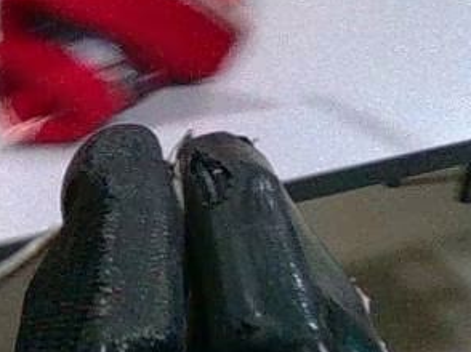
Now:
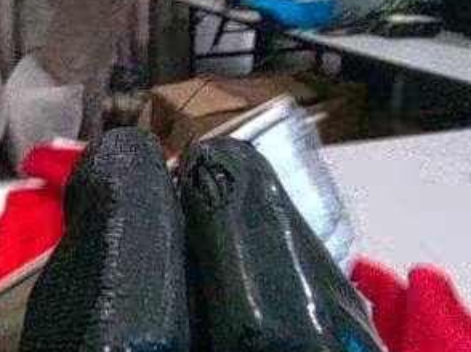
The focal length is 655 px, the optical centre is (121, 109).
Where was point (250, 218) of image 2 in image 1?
on the gripper
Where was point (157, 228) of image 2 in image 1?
on the gripper
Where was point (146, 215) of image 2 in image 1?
on the gripper
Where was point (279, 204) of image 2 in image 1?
on the gripper
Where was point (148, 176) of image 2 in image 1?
on the gripper
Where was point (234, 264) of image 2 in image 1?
on the gripper
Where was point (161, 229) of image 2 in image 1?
on the gripper
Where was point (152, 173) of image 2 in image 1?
on the gripper
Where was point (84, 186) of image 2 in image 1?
on the gripper
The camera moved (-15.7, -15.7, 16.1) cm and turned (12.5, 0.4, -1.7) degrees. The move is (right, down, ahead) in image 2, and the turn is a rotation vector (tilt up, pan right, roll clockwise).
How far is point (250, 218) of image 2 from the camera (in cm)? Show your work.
Same point in image 1: it moves with the camera, so can't triangulate
Depth: about 7.0 cm
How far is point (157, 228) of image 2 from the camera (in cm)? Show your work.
Same point in image 1: it moves with the camera, so can't triangulate
Depth: about 6.9 cm
